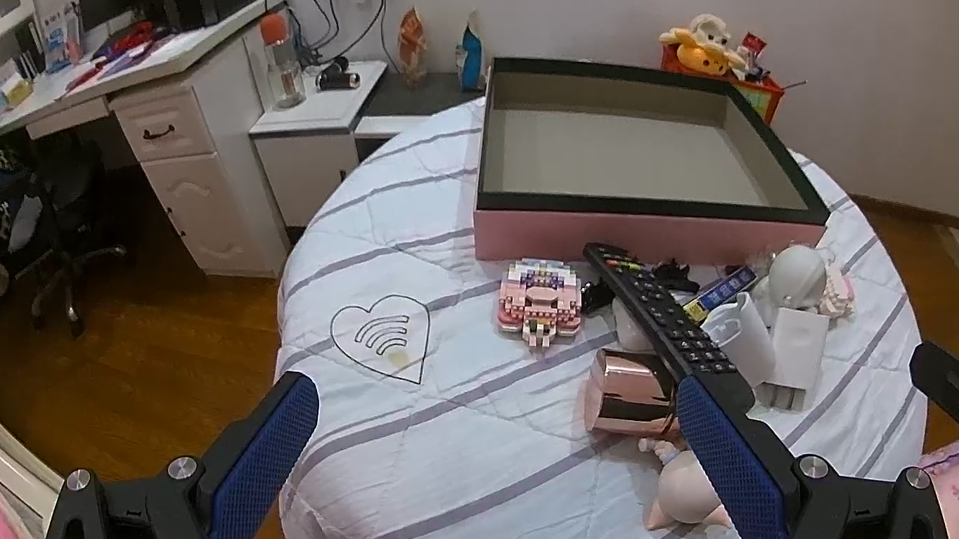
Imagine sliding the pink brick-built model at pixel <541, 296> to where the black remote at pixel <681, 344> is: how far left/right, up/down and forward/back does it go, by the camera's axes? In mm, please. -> 67 to the right / 20 down / 56 back
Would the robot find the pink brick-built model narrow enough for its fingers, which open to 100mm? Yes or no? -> Yes.
